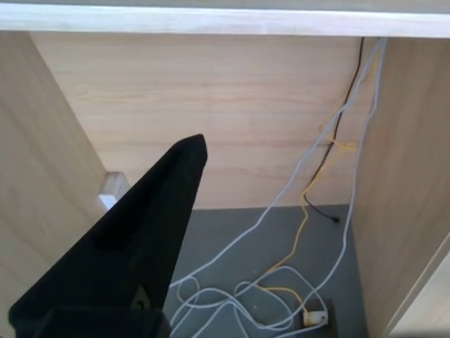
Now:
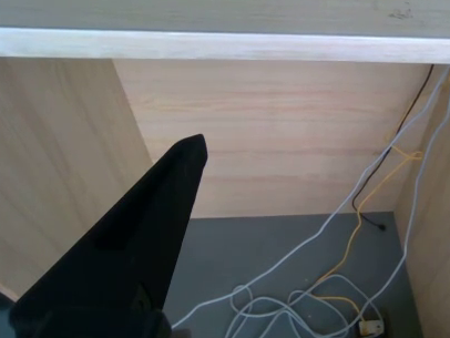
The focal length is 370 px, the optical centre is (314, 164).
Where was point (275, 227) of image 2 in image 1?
[228, 219]
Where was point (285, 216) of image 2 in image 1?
[239, 209]
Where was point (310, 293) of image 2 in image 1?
[257, 284]
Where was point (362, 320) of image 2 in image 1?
[305, 311]
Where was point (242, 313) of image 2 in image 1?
[187, 303]
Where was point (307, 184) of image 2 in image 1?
[256, 176]
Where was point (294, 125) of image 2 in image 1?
[233, 117]
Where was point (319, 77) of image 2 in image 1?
[250, 68]
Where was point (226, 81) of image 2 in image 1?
[158, 72]
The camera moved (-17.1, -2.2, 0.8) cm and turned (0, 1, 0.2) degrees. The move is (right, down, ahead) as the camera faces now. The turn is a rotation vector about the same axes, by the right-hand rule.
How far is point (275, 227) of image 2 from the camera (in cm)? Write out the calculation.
Match in image 1: (228, 219)
Lens distortion: small
Corrected for the turn = (228, 219) rotated by (0, -1, -0.2) degrees = (221, 220)
Shift in x = 221 - 275 = -54 px
Pixels from centre = 221 - 314 = -93 px
Depth = (focal length × move right - pixels from centre × move ahead) / shift = (370 × (-17.1) - (-93) × 0.8) / (-54) = (-6327 - (-74.4)) / (-54) = -6252.6 / (-54) = 115.8 cm
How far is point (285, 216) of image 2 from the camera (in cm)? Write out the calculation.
Match in image 1: (239, 209)
Lens distortion: small
Corrected for the turn = (239, 209) rotated by (0, -1, -0.2) degrees = (232, 209)
Shift in x = 232 - 285 = -53 px
Pixels from centre = 232 - 314 = -82 px
Depth = (focal length × move right - pixels from centre × move ahead) / shift = (370 × (-17.1) - (-82) × 0.8) / (-53) = (-6327 - (-65.6)) / (-53) = -6261.4 / (-53) = 118.1 cm
